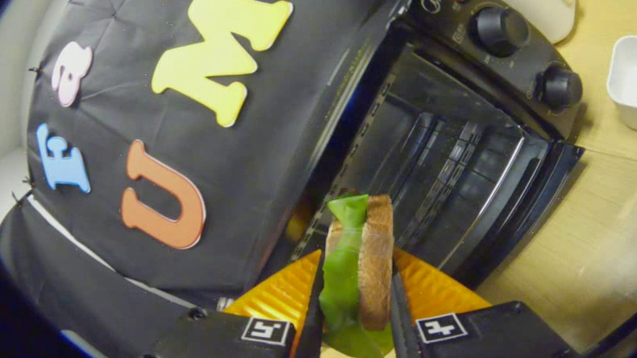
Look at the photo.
the spot at pixel [133, 121] distance from lens (inches) ... 22.6
camera depth of the spot at pixel [522, 97] (inches) ... 4.8
the spot at pixel [193, 68]-the spot at pixel [184, 259] closer to camera ... spot at pixel [193, 68]
the spot at pixel [212, 68] z distance from camera (inches) ... 20.8
